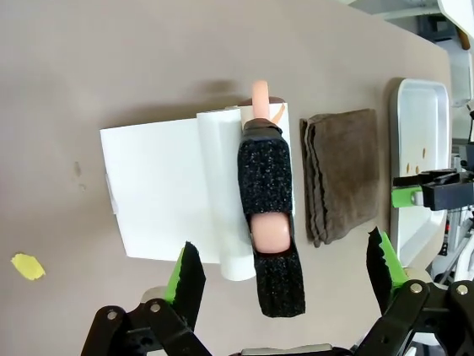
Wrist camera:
width across the foam-handled lint roller seen at (265, 174) (inches): 0.8
closer to camera (the foam-handled lint roller seen at (265, 174) vs the brown cloth seen at (340, 144)): foam-handled lint roller
